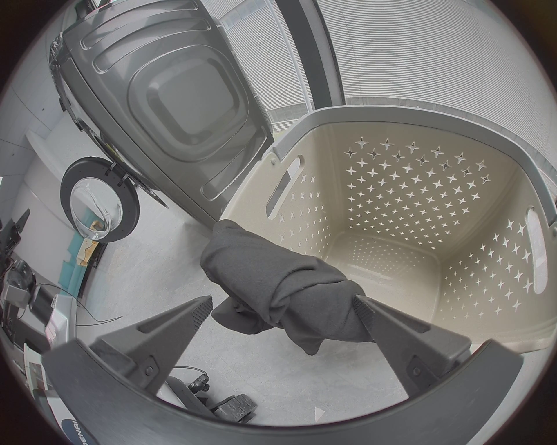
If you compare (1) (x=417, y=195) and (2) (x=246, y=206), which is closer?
(2) (x=246, y=206)

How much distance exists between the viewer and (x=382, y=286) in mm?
312

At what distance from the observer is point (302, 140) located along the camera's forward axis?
0.668 ft

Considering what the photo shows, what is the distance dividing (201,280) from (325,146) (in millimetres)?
624

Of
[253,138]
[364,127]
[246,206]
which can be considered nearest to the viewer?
[246,206]

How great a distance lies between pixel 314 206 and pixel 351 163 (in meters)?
0.107

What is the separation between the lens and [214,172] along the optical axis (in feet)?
1.140

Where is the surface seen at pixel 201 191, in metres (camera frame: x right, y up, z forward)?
(-0.183, 0.074, 0.330)

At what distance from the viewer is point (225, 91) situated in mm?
299

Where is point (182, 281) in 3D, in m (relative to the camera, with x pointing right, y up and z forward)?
(-0.432, -0.269, 0.584)

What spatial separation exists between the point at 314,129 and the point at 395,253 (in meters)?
0.366

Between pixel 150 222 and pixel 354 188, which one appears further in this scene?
pixel 150 222

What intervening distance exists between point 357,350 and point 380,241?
0.289 meters

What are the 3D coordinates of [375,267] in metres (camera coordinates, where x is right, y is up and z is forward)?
(0.253, -0.117, 0.344)

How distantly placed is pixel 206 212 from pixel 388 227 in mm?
453

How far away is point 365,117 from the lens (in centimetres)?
17.3

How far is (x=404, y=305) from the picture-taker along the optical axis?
26.4 cm

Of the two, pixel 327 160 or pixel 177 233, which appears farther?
pixel 177 233

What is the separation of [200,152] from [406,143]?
39.5cm

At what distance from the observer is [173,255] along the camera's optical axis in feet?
2.345

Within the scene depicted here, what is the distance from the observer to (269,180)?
17.9cm

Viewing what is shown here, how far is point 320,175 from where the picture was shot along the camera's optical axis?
0.865 ft

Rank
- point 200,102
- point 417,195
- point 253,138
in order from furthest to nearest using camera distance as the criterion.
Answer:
point 253,138 → point 200,102 → point 417,195
